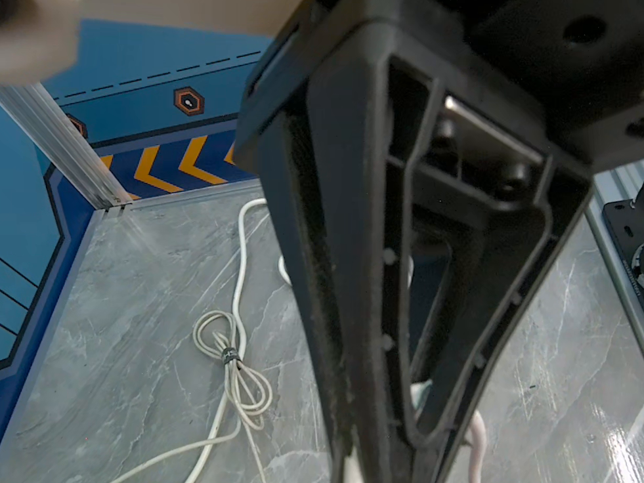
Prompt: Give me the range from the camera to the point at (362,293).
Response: 78 millimetres

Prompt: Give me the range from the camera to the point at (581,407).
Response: 388 millimetres

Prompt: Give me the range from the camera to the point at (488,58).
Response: 84 millimetres

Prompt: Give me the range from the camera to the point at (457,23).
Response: 80 millimetres

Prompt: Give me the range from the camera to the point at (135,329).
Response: 590 millimetres

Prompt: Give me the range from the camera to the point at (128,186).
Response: 821 millimetres

